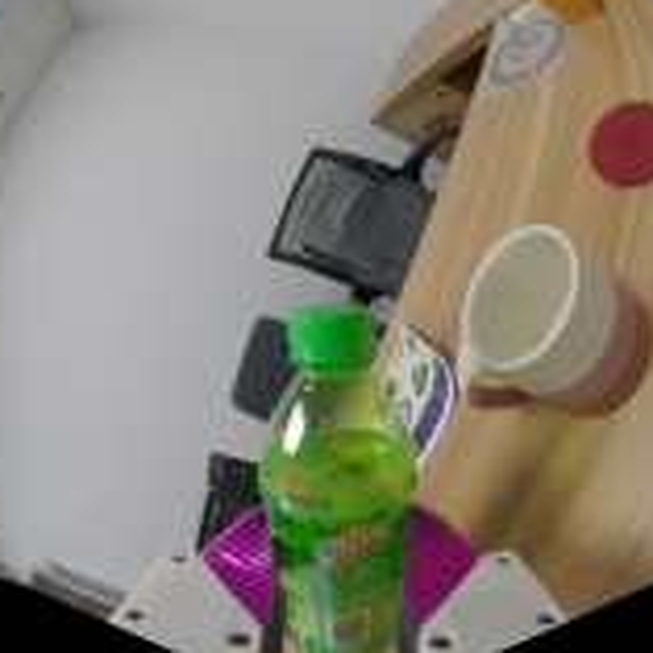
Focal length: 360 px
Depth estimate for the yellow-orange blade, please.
This photo doesn't show any yellow-orange blade.
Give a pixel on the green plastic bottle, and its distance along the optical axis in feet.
[343, 497], 0.3 feet
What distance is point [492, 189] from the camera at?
That's 1.1 feet.
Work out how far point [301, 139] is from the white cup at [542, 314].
About 5.1 feet.
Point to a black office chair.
[363, 214]
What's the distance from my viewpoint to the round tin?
I'd need a view that shows the round tin, and this one doesn't.
